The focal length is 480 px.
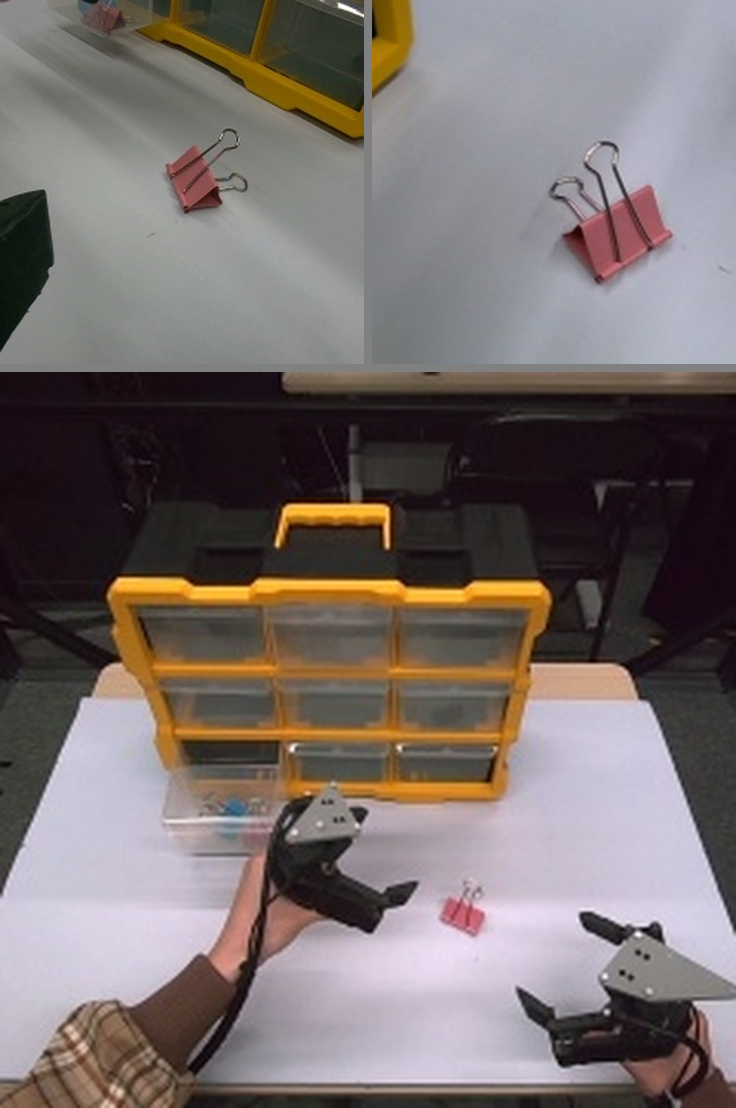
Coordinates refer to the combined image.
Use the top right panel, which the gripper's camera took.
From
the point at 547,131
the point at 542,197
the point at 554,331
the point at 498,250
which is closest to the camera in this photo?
the point at 554,331

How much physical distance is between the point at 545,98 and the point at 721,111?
0.105 m

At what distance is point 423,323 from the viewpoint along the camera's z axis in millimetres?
189

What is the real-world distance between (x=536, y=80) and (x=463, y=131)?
6.3cm

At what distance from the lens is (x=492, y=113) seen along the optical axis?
0.271 meters

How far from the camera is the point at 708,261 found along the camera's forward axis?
228 mm

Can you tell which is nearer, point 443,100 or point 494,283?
point 494,283

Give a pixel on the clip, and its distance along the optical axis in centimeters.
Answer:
[617,228], 21.6 centimeters

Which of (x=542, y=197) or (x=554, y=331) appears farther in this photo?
(x=542, y=197)

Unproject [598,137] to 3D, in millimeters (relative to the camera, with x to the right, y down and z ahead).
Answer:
(23, -25, 269)

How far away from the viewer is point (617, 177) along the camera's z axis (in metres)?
0.250

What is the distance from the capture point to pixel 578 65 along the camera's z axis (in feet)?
1.017

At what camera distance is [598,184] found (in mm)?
248

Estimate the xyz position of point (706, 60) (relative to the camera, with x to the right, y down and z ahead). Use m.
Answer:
(0.099, -0.081, 0.330)

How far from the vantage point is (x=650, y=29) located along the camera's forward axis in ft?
1.134

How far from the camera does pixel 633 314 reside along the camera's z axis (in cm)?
20.6

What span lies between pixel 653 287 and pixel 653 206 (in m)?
0.037

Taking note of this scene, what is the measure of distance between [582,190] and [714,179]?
71 millimetres
